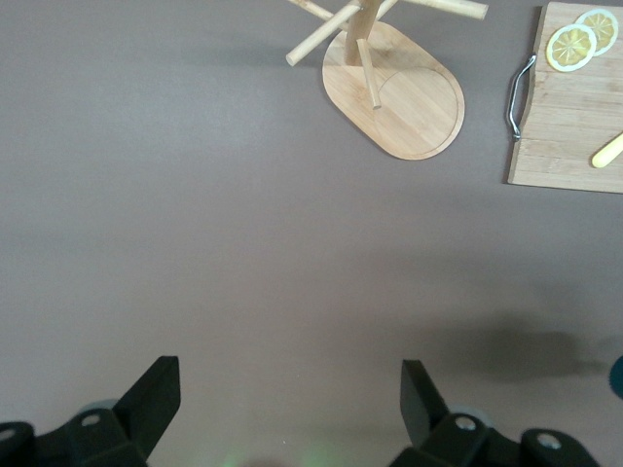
Operator: please estimate depth for the spot at pixel (282, 352)
Robot: The estimated depth of the spot at pixel (282, 352) from the camera is 0.637 meters.
Operator: How far is the spot at pixel (518, 372) to the spot at pixel (282, 352)?
Robot: Going straight from the spot at pixel (518, 372) to the spot at pixel (282, 352) covers 0.398 meters.
Operator: Depth comparison between the spot at pixel (119, 137) and the spot at pixel (266, 403): which is farther?
Robot: Comparing the spot at pixel (119, 137) with the spot at pixel (266, 403), the object at greater depth is the spot at pixel (266, 403).
